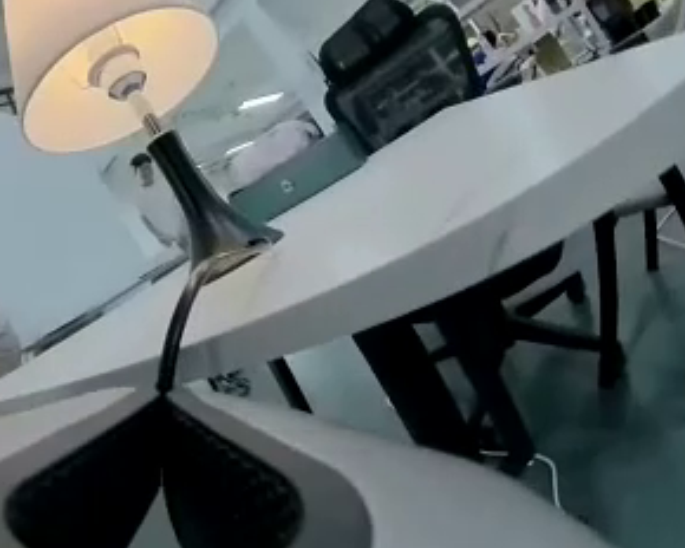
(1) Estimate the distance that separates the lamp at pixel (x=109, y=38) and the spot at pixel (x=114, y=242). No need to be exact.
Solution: 2111 mm
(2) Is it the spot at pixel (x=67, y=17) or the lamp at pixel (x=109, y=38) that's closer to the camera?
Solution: the spot at pixel (x=67, y=17)
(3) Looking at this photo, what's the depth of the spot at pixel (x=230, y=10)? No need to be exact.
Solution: 2722 mm
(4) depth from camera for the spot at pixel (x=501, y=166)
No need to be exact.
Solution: 127 mm
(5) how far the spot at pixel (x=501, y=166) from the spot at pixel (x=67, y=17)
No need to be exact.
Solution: 279 mm
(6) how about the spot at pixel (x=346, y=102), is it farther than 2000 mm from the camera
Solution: no
